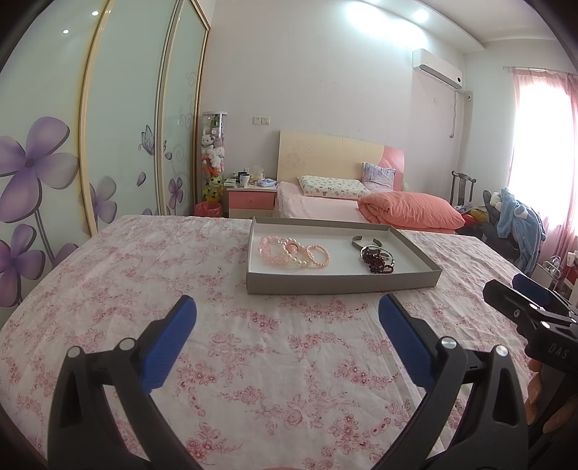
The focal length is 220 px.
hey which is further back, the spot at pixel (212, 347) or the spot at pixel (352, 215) the spot at pixel (352, 215)
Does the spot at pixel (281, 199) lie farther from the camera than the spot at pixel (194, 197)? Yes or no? no
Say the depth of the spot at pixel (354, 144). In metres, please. approximately 2.18 metres
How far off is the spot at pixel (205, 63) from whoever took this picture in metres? approximately 1.69 metres
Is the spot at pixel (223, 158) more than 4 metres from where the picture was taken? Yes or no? no
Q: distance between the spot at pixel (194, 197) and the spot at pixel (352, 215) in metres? approximately 1.64 metres
